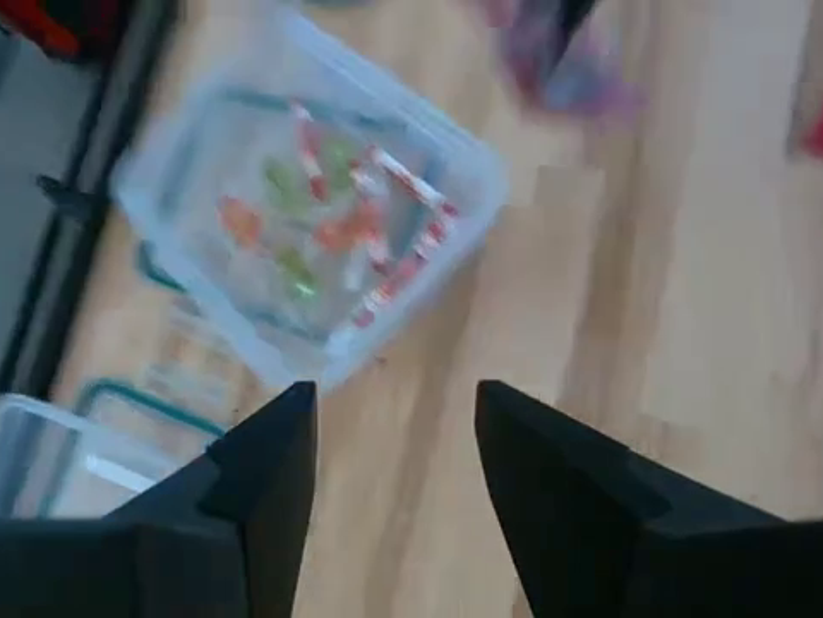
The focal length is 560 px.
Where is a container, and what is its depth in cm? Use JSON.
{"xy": [304, 309], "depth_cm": 41.9}
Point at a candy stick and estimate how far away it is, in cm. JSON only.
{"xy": [307, 131], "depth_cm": 43.8}
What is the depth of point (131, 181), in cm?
40.6
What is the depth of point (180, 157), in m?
0.46
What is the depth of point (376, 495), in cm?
36.9
